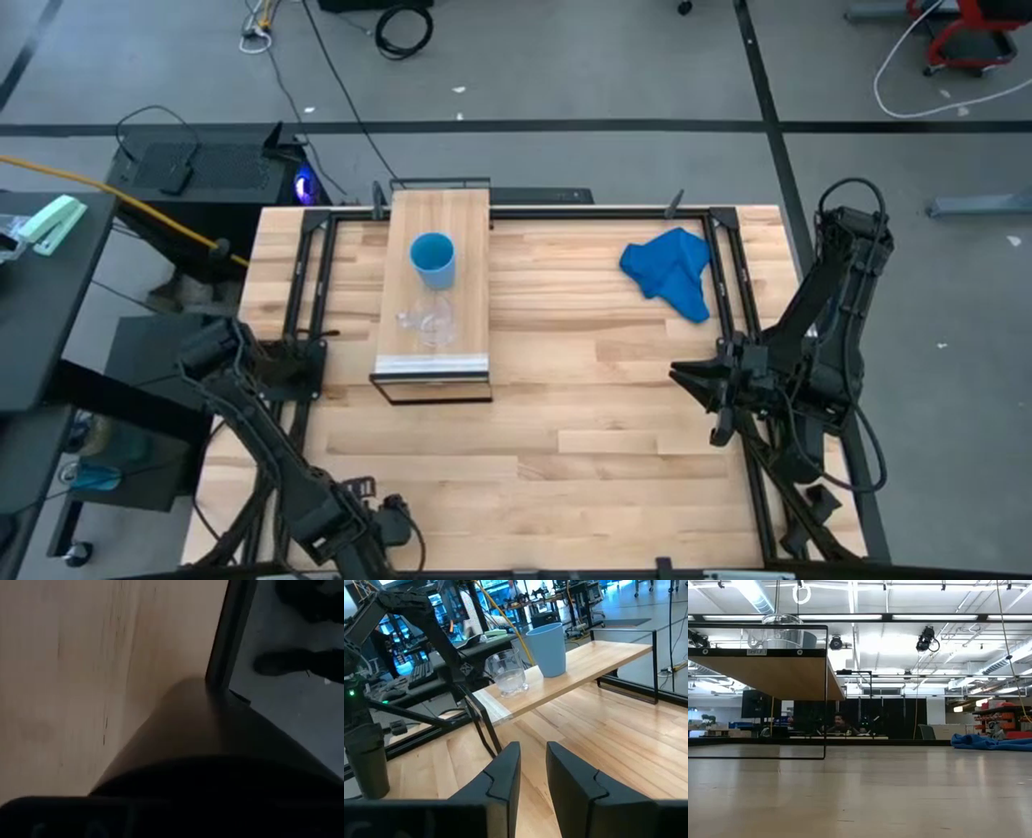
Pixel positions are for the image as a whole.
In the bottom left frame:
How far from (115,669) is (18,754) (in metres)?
0.09

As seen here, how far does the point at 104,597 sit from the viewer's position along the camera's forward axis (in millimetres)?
136

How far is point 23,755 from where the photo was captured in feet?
0.53

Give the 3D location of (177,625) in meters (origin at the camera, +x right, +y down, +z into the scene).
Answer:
(0.003, -0.055, 0.154)

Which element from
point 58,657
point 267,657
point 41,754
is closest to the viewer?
point 58,657

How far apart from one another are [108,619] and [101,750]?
9.5 centimetres

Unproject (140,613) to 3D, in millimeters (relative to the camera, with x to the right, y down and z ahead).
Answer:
(-20, -60, 145)

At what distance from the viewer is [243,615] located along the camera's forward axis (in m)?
0.16

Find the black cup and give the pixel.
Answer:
(218, 752)

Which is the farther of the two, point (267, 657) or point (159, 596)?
point (267, 657)

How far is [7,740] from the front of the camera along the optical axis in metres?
0.15

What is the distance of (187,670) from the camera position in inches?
6.58

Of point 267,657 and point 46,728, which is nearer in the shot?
point 46,728

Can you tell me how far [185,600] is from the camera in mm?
149

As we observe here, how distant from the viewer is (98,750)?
17.4 cm

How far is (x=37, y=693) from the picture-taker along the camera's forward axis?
0.15 meters

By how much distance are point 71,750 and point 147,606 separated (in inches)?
4.49

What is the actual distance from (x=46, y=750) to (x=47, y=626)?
8.6cm
